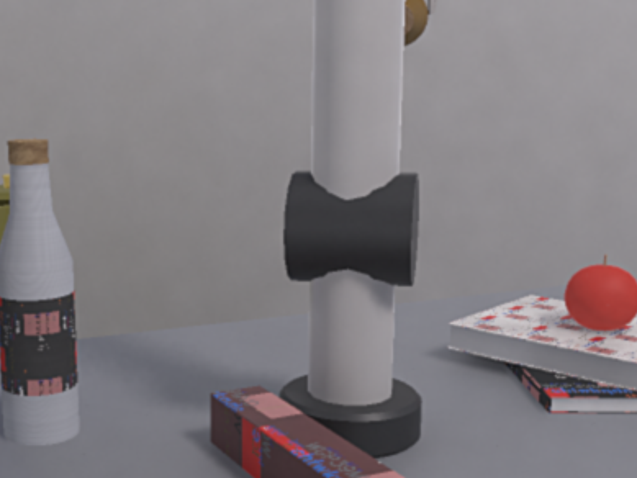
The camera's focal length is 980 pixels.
Question: Given the spot at (320, 0) and the book at pixel (618, 352), return the one farther from the camera.
Answer: The book at pixel (618, 352)

Question: How far apart are the book at pixel (618, 352) and the spot at (415, 436) in real space, point to point?
Answer: About 228 mm

Question: Camera-to-spot at (367, 238) range?
Answer: About 704 mm

